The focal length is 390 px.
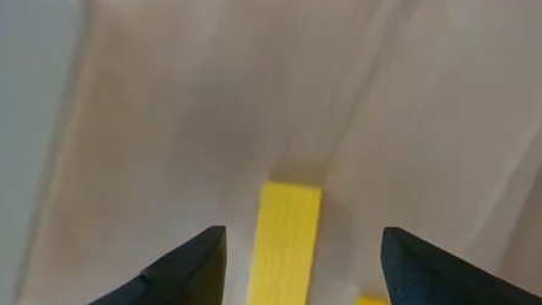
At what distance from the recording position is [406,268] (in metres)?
0.089

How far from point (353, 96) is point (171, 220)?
0.097m

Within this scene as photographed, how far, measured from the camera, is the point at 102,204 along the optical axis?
0.181m

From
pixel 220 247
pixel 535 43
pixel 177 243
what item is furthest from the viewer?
pixel 177 243

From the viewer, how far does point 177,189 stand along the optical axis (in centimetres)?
17.4

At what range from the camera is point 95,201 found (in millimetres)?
181

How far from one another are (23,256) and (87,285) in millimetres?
36

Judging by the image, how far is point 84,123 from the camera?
0.180 meters

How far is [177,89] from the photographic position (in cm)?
17.2

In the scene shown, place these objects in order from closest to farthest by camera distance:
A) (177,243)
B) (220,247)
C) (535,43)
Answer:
(220,247) → (535,43) → (177,243)

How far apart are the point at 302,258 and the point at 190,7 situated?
11.5cm

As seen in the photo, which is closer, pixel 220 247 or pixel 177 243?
pixel 220 247

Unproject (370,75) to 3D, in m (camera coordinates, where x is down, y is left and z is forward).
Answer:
(-0.031, -0.040, 0.158)

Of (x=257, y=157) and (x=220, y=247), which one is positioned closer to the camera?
(x=220, y=247)

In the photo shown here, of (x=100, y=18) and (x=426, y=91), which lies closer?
(x=426, y=91)

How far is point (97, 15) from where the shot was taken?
0.177 meters

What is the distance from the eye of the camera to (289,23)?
0.534 feet

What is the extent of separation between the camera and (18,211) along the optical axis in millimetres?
183

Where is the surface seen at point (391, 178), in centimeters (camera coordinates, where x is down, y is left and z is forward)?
(1.1, -4.9, 15.9)

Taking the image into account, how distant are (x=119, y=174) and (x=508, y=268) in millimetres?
172

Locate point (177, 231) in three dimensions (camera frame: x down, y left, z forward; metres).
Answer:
(0.036, 0.043, 0.175)

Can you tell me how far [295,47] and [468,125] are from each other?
0.248 ft

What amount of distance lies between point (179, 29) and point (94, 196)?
0.086 metres
